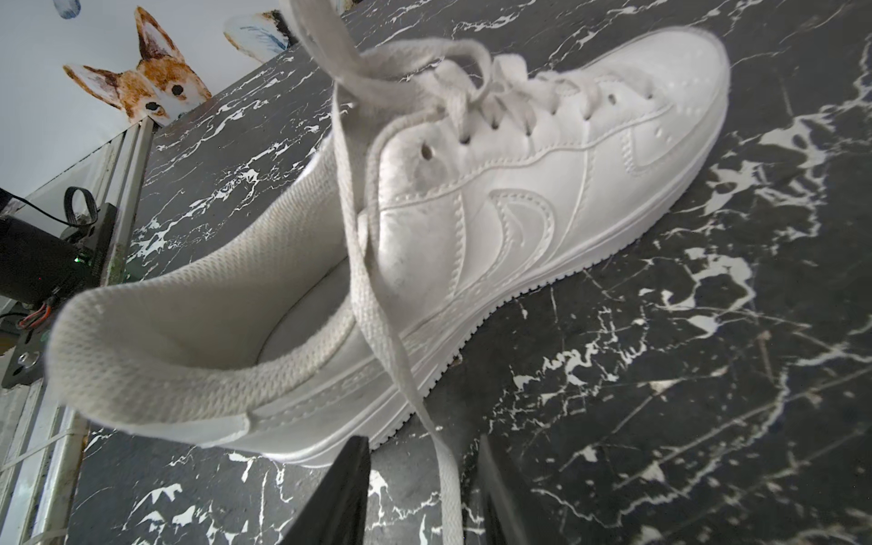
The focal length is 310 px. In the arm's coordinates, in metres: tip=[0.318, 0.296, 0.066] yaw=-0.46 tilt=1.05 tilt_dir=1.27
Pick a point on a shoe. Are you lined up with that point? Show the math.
Shoe: pixel (496, 203)
Spot straight below the gripper: (456, 460)
Error right in the picture ~ 0.032 m
Error up in the picture ~ 0.062 m
Picture right, in the arm's axes = (cos(yaw), sin(yaw)) = (cos(-0.46), sin(-0.46)) = (0.896, -0.444)
Picture up, in the arm's axes = (-sin(yaw), cos(yaw)) = (0.444, 0.896)
Move = error right * picture right + error up * picture up = 0.032 * (0.896, -0.444) + 0.062 * (0.444, 0.896) = (0.056, 0.041) m
New position = tip + move = (0.318, 0.296) + (0.056, 0.041) = (0.374, 0.337) m
Distance to move = sqrt(0.056**2 + 0.041**2) = 0.069 m
Lined up (within 0.02 m)? 0.069 >= 0.02, so no
